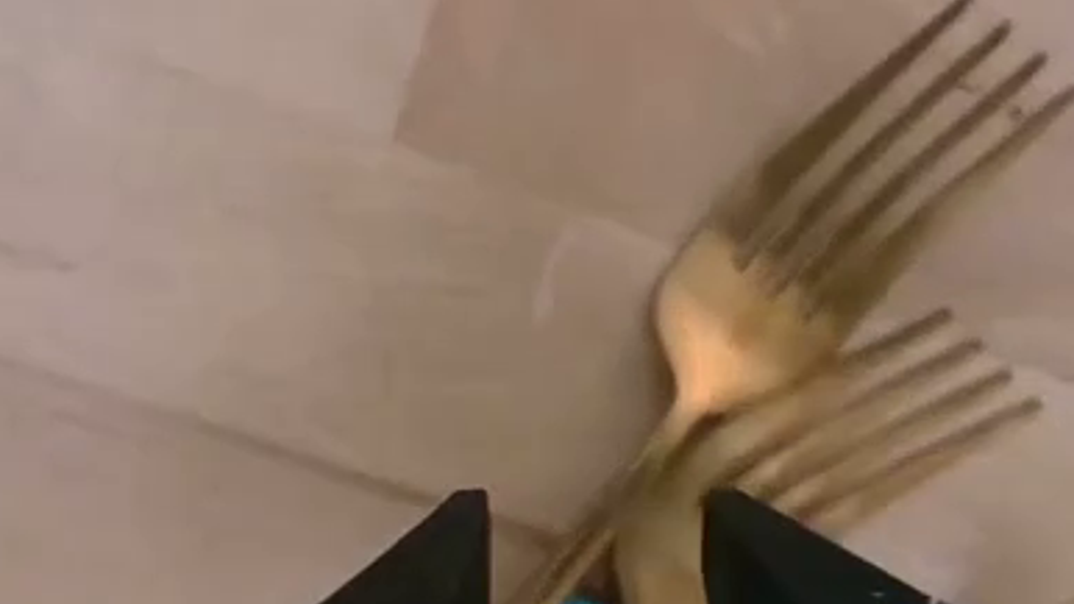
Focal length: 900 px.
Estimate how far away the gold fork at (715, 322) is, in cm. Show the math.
Actual size: about 2.2 cm
Endpoints: (666, 275), (779, 383)
Size in the image = sqrt((779 - 666)^2 + (383 - 275)^2) = 156 px
Distance from the camera = focal length * actual size / size in the image = 900 * 2.2 / 156 = 12.7 cm
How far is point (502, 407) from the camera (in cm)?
12.9
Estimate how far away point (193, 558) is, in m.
0.13
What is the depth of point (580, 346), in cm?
12.8
